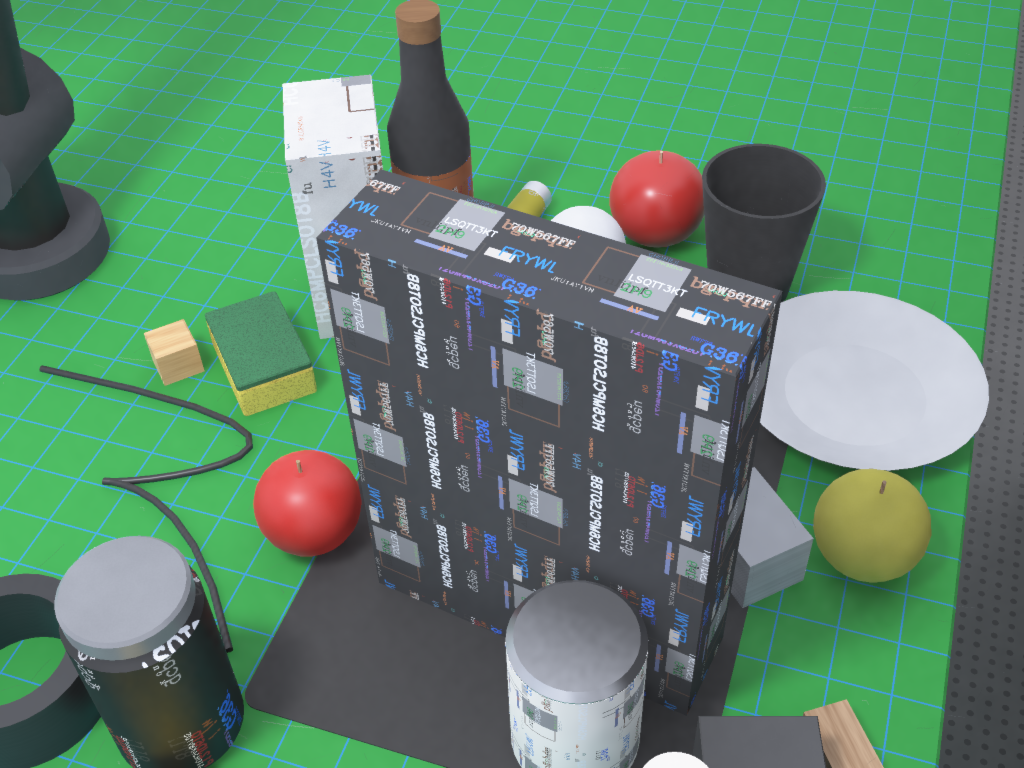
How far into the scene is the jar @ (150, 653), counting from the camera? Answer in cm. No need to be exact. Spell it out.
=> Sixty-three centimetres.
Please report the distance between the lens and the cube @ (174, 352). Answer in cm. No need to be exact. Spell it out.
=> Ninety-two centimetres.
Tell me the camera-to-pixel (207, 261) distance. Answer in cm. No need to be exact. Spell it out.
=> One hundred three centimetres.
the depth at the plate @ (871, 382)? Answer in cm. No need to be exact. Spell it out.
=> Ninety-one centimetres.
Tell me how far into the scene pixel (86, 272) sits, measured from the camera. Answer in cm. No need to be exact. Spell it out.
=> One hundred two centimetres.
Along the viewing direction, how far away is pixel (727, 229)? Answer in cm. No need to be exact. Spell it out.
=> Ninety-one centimetres.
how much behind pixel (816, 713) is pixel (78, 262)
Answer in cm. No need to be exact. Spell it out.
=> Twenty-eight centimetres.
